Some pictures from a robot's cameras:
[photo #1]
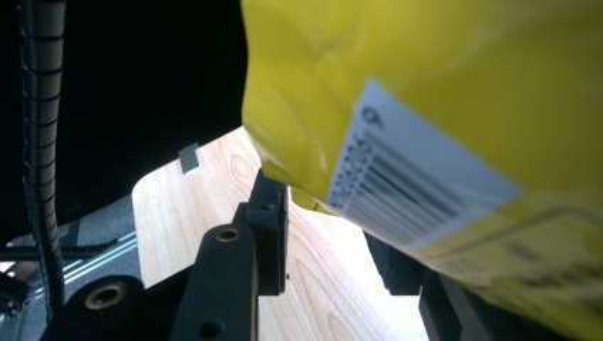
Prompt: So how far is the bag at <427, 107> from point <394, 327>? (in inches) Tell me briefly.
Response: Around 7.7 in, point to point.

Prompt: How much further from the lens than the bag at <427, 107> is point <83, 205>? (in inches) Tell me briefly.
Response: 43.1 in more distance.

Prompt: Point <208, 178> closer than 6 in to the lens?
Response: Nope

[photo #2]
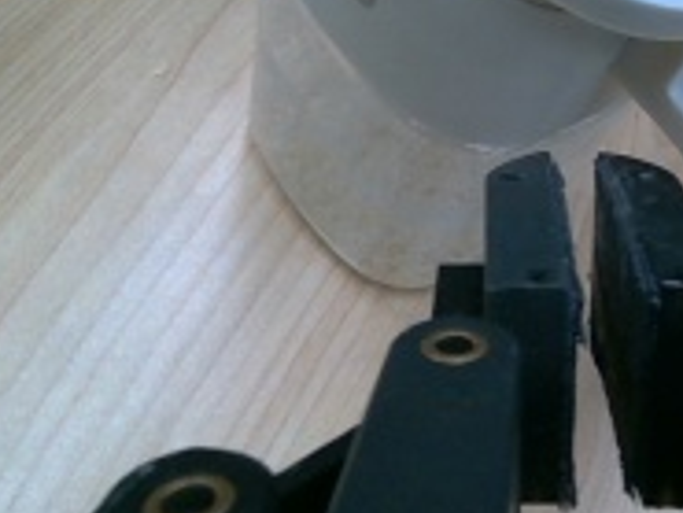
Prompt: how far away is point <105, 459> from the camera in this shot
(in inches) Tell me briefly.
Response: Around 6.8 in.

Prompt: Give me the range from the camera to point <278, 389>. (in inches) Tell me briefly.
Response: It's about 7.2 in away.

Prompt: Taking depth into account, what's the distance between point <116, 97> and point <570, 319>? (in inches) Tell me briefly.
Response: I get 6.3 in.

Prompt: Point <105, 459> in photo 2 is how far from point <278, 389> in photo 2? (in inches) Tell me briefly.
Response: Roughly 1.4 in.

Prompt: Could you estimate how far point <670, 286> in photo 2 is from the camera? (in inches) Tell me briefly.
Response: It's 2.9 in away.

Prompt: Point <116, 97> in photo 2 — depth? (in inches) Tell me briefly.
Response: I'd estimate 8.2 in.

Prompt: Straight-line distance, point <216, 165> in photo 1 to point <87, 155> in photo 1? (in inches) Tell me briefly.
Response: 35.4 in or so.

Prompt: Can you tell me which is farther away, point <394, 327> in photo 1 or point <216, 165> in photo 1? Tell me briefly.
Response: Point <216, 165> in photo 1 lies farther out.

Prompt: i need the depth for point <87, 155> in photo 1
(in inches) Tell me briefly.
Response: 40.0 in or so.

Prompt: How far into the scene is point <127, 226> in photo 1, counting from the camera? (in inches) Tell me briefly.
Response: 48.1 in, roughly.

